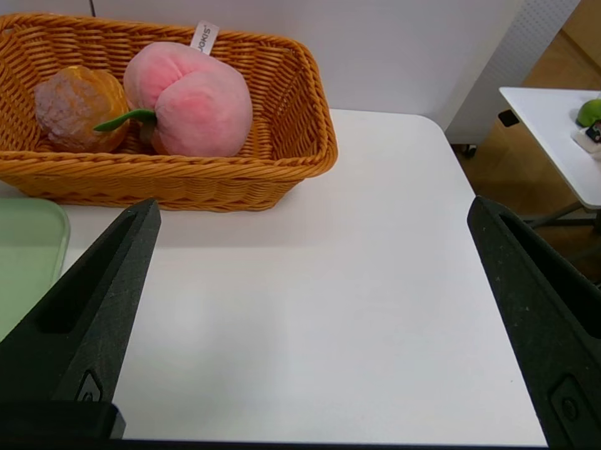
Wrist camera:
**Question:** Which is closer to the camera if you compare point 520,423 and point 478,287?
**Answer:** Point 520,423

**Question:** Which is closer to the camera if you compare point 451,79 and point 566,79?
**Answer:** Point 451,79

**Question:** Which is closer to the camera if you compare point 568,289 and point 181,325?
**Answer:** Point 568,289

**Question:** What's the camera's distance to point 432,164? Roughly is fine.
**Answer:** Approx. 49 cm

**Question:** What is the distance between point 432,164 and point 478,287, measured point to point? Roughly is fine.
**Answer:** Approx. 17 cm

